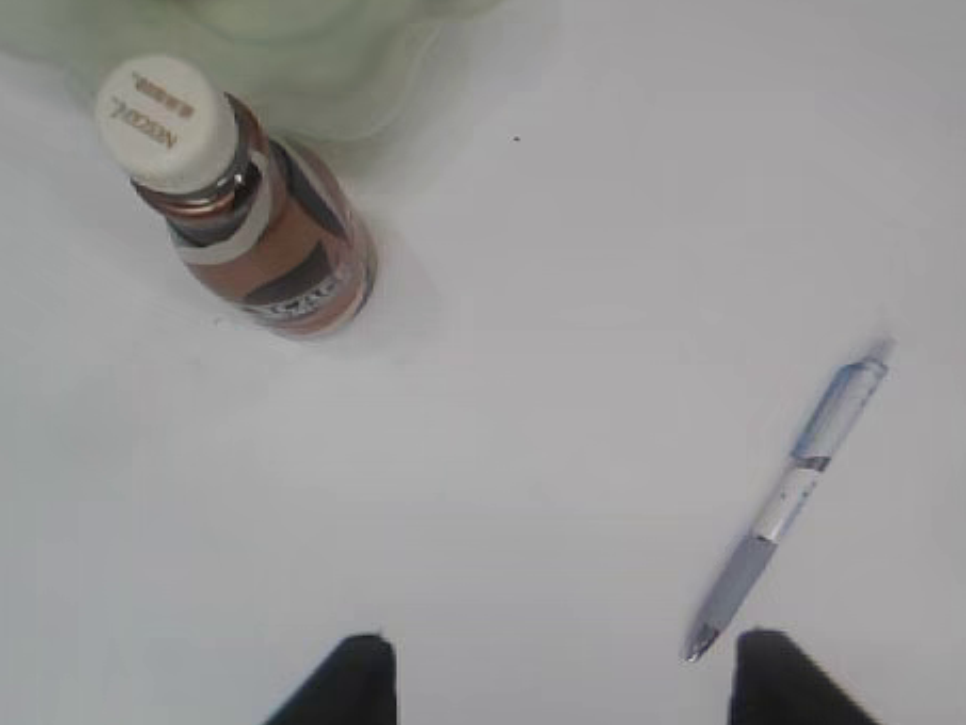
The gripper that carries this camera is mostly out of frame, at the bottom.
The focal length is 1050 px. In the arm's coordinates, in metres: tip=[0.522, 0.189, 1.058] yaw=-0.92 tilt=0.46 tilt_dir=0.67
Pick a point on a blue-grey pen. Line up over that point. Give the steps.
Blue-grey pen: at (856, 380)
Spot straight below the gripper: (560, 581)
Gap right in the picture: about 0.115 m
Gap up in the picture: about 0.080 m
Picture right, in the arm's axes = (cos(yaw), sin(yaw)) = (cos(-0.92), sin(-0.92)) = (0.606, -0.796)
Picture up, in the arm's axes = (-sin(yaw), cos(yaw)) = (0.796, 0.606)
Move = gap right * picture right + gap up * picture up = 0.115 * (0.606, -0.796) + 0.080 * (0.796, 0.606) = (0.133, -0.043) m
Target = tip + move = (0.522, 0.189) + (0.133, -0.043) = (0.655, 0.146) m
Distance to move = sqrt(0.133^2 + (-0.043)^2) = 0.140 m
Lined up before moving (within 0.02 m)? 0.140 >= 0.02, so no
